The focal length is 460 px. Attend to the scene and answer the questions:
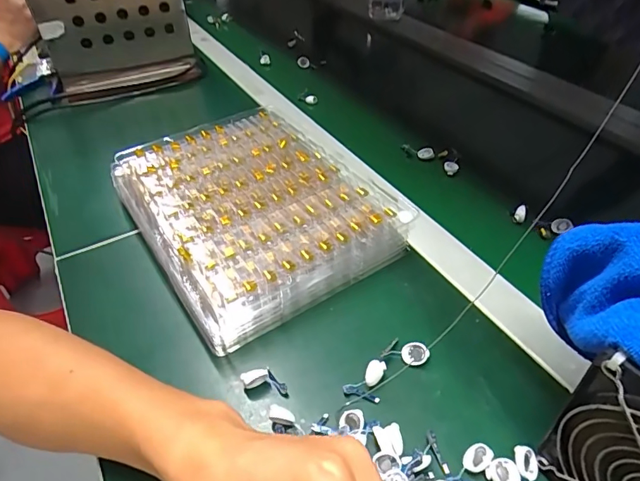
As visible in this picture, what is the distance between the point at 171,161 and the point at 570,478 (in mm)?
420

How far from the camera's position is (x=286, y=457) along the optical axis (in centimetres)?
20.7

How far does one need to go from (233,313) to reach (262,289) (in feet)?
0.09

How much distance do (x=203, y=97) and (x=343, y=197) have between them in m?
0.40

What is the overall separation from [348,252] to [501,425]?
0.554ft

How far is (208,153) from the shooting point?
48.2cm

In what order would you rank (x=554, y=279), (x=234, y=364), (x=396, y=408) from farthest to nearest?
(x=234, y=364) → (x=396, y=408) → (x=554, y=279)

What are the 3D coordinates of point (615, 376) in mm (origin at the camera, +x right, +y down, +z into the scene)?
(134, 61, 206)

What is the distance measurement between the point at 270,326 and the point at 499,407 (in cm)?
17.8

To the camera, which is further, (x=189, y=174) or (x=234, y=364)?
(x=189, y=174)

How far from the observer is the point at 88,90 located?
68.9 centimetres

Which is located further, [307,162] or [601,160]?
[601,160]

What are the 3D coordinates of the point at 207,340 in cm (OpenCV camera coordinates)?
(-8.5, 7.5, 34.4)

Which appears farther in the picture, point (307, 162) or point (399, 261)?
point (307, 162)

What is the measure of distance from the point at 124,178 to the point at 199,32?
54.7 cm

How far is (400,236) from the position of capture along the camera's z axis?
0.40 metres

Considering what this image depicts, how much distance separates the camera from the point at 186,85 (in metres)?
0.73

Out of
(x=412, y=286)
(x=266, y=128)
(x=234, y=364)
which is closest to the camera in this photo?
(x=234, y=364)

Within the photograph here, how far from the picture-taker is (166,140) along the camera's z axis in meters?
0.50

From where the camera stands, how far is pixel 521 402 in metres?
0.33

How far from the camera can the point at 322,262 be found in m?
0.37

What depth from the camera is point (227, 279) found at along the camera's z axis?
357 millimetres

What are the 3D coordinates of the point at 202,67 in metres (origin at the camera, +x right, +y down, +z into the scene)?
(-0.187, -0.276, 0.728)
